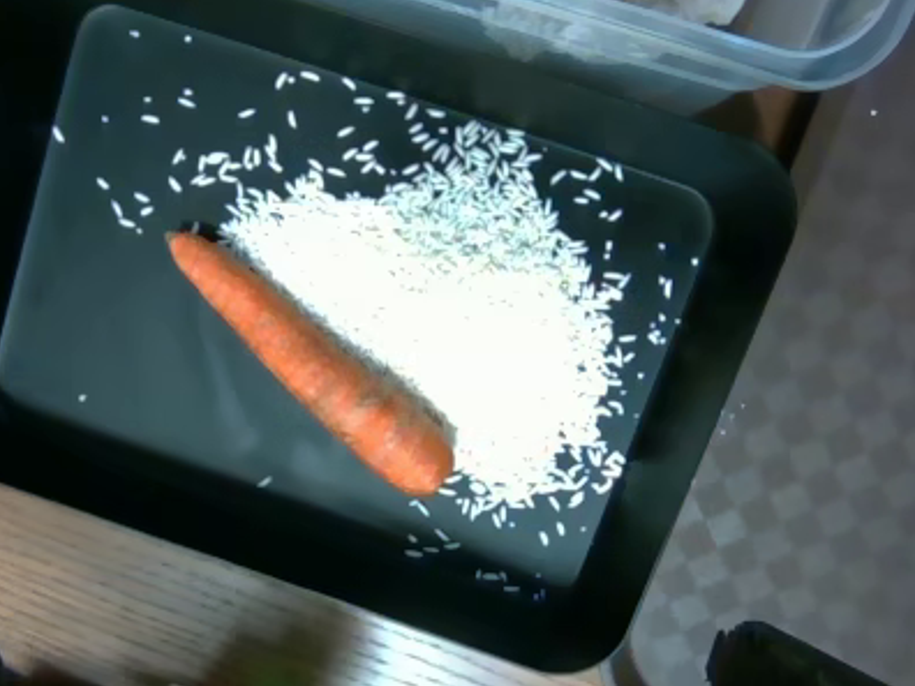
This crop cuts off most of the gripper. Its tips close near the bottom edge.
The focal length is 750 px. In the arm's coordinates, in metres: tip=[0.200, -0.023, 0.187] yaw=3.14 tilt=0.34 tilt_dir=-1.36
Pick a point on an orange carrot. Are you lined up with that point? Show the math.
Orange carrot: pixel (363, 409)
Going straight down, the gripper lands at: (385, 435)
Offset right in the image ≈ -0.008 m
Offset up in the image ≈ 0.009 m
Image right, in the arm's axes = (cos(yaw), sin(yaw)) = (cos(3.14), sin(3.14)) = (-1.000, 0.002)
Image up, in the arm's axes = (-sin(yaw), cos(yaw)) = (-0.002, -1.000)
Move = offset right × image right + offset up × image up = -0.008 × (-1.000, 0.002) + 0.009 × (-0.002, -1.000) = (0.008, -0.009) m
Target = tip + move = (0.200, -0.023) + (0.008, -0.009) = (0.208, -0.032) m
Distance to move = √(0.008² + (-0.009)²) = 0.012 m
Lined up (within 0.02 m)? 0.012 < 0.02, so yes
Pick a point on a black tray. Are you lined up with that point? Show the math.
Black tray: pixel (61, 317)
Going straight down, the gripper lands at: (385, 435)
Offset right in the image ≈ -0.131 m
Offset up in the image ≈ 0.040 m
Image right, in the arm's axes = (cos(yaw), sin(yaw)) = (cos(3.14), sin(3.14)) = (-1.000, 0.002)
Image up, in the arm's axes = (-sin(yaw), cos(yaw)) = (-0.002, -1.000)
Move = offset right × image right + offset up × image up = -0.131 × (-1.000, 0.002) + 0.040 × (-0.002, -1.000) = (0.131, -0.040) m
Target = tip + move = (0.200, -0.023) + (0.131, -0.040) = (0.331, -0.063) m
Distance to move = √(0.131² + (-0.040)²) = 0.137 m
Lined up (within 0.02 m)? 0.137 ≥ 0.02, so no
